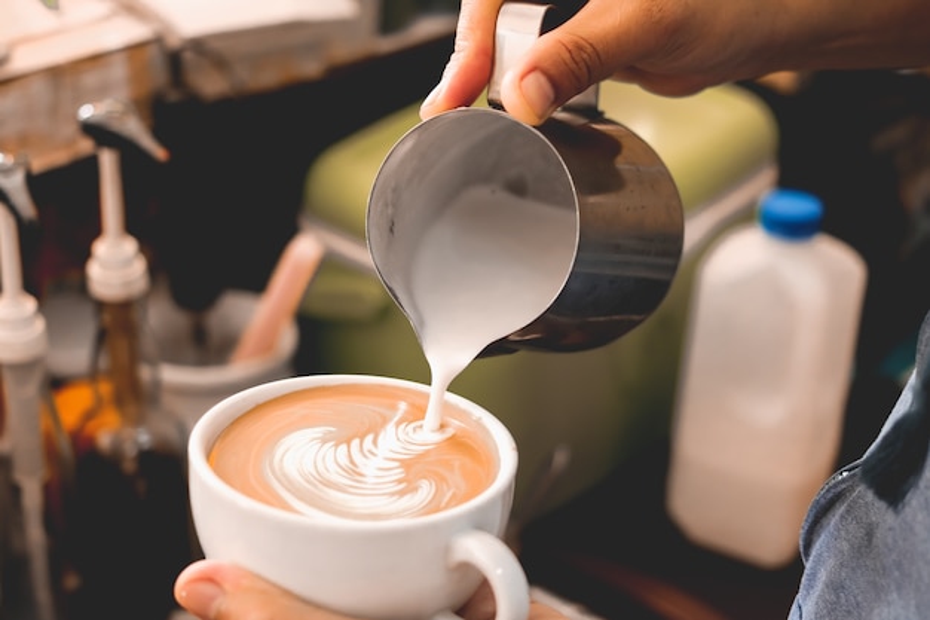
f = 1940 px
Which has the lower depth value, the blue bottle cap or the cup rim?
The cup rim
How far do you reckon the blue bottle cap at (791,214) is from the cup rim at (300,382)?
Roughly 17.8 in
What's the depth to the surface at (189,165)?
Roughly 45.5 in
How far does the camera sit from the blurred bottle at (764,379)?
Roughly 46.6 in
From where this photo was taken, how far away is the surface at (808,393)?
Roughly 46.2 in
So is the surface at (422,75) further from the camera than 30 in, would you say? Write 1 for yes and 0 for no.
1
